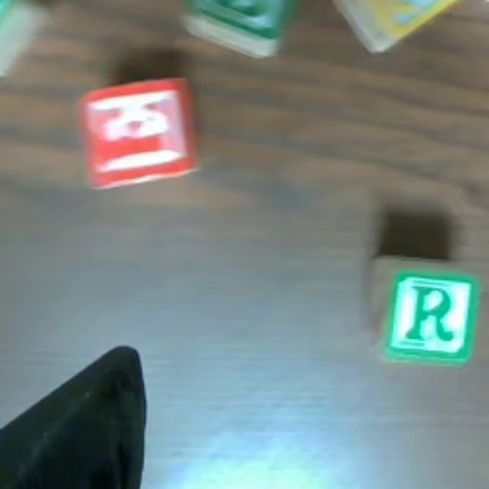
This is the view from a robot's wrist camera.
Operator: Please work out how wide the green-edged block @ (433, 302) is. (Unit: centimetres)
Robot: ~3.0 centimetres
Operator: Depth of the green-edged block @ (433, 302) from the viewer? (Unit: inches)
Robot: ~8.3 inches
